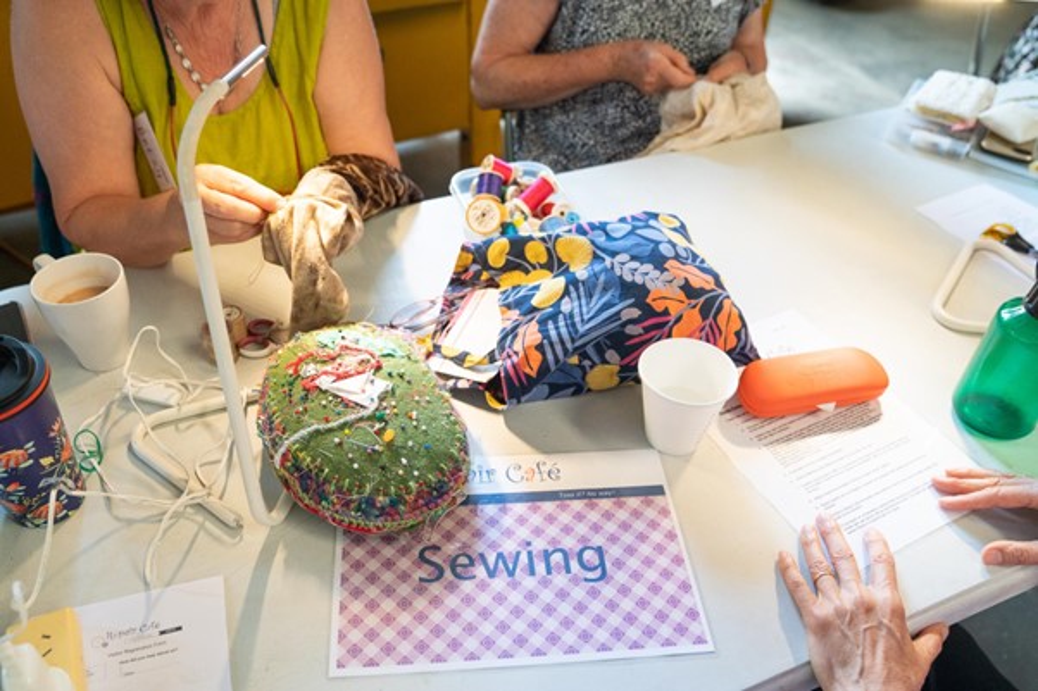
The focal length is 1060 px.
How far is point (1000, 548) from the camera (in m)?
0.920
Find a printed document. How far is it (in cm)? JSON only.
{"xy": [842, 457], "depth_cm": 101.2}
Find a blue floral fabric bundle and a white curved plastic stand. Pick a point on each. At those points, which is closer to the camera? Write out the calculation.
Blue floral fabric bundle: at (595, 305), depth ≈ 102.3 cm
White curved plastic stand: at (214, 290), depth ≈ 79.9 cm
Comparison: 79.9 < 102.3
Answer: white curved plastic stand
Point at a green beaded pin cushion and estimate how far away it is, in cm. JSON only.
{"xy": [362, 429], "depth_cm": 89.1}
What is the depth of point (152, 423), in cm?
100.5
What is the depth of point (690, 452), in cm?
100.7
